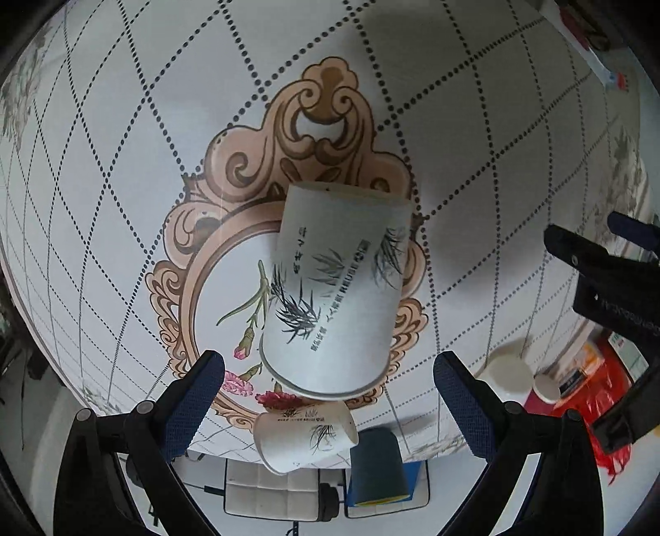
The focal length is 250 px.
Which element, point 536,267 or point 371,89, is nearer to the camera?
point 371,89

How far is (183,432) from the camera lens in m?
0.064

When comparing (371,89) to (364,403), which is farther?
(364,403)

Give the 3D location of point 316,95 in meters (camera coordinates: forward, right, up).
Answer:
(0.110, -0.006, 0.100)

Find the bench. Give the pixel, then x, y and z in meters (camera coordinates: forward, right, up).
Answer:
[268,496], at (0.689, -0.224, -0.819)

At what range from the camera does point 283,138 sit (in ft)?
0.404

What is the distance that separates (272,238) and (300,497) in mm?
1031

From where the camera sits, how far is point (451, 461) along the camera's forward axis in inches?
28.88

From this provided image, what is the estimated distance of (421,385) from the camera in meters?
0.250

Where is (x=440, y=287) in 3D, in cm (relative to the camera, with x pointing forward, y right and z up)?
(18.0, 8.6, -0.5)

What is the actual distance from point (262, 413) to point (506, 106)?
356mm

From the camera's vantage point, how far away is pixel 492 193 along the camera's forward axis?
0.465 ft

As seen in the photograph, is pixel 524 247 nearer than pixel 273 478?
Yes

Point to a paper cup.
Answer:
[334, 288]

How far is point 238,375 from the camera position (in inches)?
8.80

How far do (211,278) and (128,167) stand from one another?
0.103 m

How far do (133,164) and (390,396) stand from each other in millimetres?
317

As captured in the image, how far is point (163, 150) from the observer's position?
0.386ft

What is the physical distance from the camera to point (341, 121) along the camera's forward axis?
11.9 centimetres
